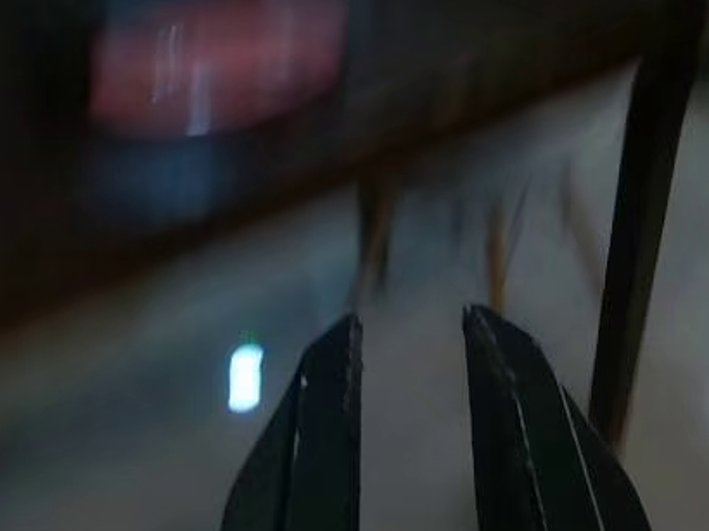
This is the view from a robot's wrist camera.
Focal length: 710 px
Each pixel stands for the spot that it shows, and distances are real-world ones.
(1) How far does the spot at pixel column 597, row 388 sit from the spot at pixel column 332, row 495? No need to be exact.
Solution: Somewhere around 84 centimetres.
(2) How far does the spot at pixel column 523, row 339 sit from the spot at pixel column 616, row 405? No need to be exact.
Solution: Somewhere around 78 centimetres.
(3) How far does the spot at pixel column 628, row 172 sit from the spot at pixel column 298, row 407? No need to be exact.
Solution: Somewhere around 71 centimetres.
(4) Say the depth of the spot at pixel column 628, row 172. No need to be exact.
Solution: 73 centimetres, roughly.
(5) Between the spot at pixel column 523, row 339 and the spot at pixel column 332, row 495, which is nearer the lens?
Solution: The nearer one is the spot at pixel column 332, row 495.
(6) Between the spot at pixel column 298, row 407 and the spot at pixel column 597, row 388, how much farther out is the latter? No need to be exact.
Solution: Around 77 centimetres deeper.
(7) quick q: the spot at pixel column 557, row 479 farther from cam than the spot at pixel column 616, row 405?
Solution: No
